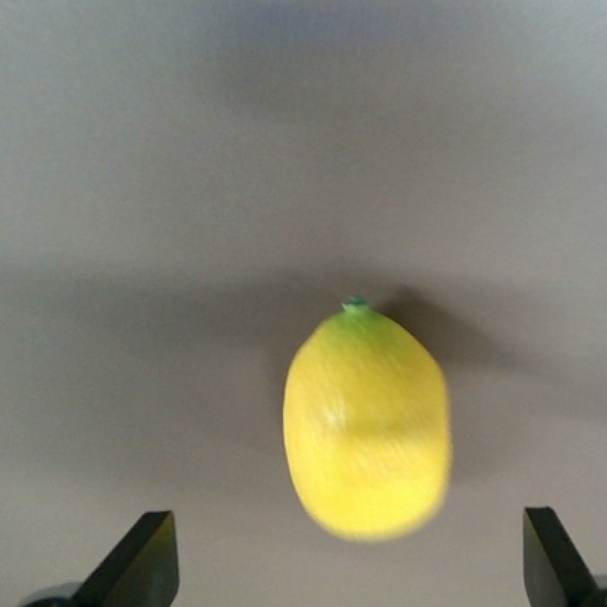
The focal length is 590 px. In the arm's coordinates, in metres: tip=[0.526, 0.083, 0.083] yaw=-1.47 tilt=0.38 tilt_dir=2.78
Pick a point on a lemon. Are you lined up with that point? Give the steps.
Lemon: pixel (367, 417)
Spot straight below the gripper: (372, 446)
Gap right in the picture ≈ -0.002 m
Gap up in the picture ≈ 0.009 m
Picture right, in the arm's axes = (cos(yaw), sin(yaw)) = (cos(-1.47), sin(-1.47)) = (0.101, -0.995)
Picture up, in the arm's axes = (-sin(yaw), cos(yaw)) = (0.995, 0.101)
Move = gap right * picture right + gap up * picture up = -0.002 * (0.101, -0.995) + 0.009 * (0.995, 0.101) = (0.009, 0.003) m
New position = tip + move = (0.526, 0.083) + (0.009, 0.003) = (0.535, 0.086) m
Length of the move = sqrt(0.009^2 + 0.003^2) = 0.009 m
Lined up (within 0.02 m)? 0.009 < 0.02, so yes
